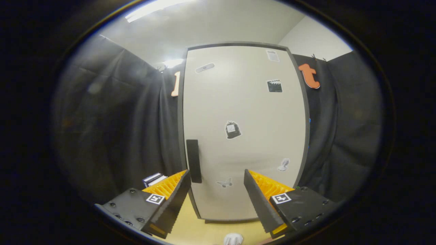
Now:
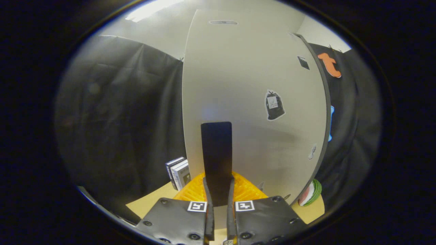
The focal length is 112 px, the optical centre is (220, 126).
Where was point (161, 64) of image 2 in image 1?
[138, 73]
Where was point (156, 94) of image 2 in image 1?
[130, 105]
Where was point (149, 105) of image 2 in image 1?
[123, 117]
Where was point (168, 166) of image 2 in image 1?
[146, 182]
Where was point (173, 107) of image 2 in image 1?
[146, 119]
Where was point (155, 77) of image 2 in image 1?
[130, 87]
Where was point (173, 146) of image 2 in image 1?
[147, 160]
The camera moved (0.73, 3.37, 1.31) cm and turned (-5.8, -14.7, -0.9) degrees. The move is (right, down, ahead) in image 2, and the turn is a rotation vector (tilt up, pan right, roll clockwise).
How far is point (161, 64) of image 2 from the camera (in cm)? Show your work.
In image 1: (138, 73)
Lens distortion: too large to triangulate
Estimated depth ≈ 71.5 cm
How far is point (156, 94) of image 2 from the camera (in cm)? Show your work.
In image 1: (130, 105)
Lens distortion: too large to triangulate
Estimated depth ≈ 72.4 cm
